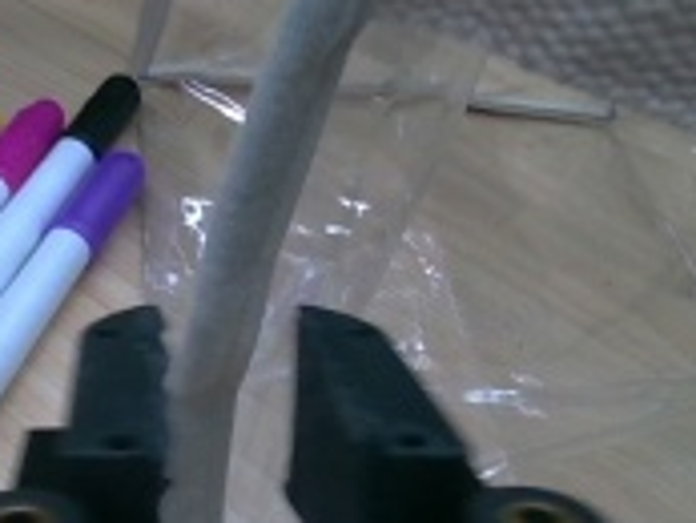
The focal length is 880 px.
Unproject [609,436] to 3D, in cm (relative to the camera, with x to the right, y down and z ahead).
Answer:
(7.3, 5.1, 27.0)

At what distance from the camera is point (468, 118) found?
1.226ft

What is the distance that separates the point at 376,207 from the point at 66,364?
0.426 feet

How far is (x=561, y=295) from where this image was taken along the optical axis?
31.0 cm

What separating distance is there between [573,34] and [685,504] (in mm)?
201

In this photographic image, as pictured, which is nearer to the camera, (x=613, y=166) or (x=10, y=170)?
(x=10, y=170)

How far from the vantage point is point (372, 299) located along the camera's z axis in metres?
0.281

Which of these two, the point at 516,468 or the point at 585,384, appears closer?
the point at 516,468

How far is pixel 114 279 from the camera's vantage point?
255mm

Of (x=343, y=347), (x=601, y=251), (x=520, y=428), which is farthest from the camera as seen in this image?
(x=601, y=251)

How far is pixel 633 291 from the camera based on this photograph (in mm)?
322

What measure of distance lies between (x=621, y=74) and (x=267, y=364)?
16.5 cm

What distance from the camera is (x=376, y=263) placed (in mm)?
293

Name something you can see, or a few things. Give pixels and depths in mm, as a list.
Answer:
- edging (291, 138): 88 mm

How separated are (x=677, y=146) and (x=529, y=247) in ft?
0.375

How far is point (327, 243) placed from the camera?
0.294 m

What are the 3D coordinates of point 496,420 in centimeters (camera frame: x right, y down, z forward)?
(4.1, 4.6, 26.1)

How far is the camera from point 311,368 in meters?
0.094
